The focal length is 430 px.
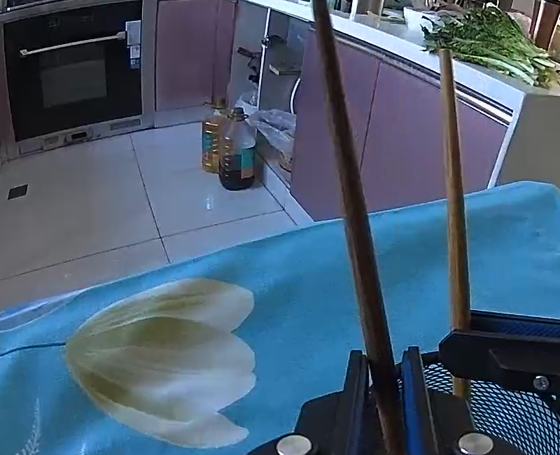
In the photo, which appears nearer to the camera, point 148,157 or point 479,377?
point 479,377

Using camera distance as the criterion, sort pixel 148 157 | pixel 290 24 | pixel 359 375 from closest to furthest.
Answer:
pixel 359 375 → pixel 290 24 → pixel 148 157

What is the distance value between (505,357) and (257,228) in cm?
153.6

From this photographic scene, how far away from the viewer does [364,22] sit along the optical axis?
1020 mm

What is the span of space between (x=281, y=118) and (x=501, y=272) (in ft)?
4.594

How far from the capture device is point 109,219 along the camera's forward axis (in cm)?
163.6

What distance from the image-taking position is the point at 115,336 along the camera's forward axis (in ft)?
0.848

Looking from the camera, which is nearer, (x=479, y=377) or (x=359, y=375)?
(x=359, y=375)

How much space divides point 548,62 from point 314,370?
0.730 metres

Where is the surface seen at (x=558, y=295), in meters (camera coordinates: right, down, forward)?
(0.243, 0.059, 0.319)

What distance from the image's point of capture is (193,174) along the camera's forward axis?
1935mm

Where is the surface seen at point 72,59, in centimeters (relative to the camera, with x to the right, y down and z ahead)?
(-110.2, -84.0, 190.1)

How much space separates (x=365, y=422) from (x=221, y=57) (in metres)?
2.319

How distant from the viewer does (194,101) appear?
2342mm

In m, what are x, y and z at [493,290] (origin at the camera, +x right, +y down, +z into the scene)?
(0.175, 0.052, 0.322)

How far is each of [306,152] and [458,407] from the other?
4.591 feet

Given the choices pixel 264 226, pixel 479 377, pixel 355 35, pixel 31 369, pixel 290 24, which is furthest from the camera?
pixel 264 226

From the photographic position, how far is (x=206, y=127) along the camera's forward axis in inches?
72.64

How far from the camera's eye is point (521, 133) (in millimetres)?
658

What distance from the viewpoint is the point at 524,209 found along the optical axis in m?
0.421

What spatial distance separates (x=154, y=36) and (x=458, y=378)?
2.273 m

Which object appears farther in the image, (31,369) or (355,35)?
(355,35)

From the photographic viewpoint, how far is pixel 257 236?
159.6 cm
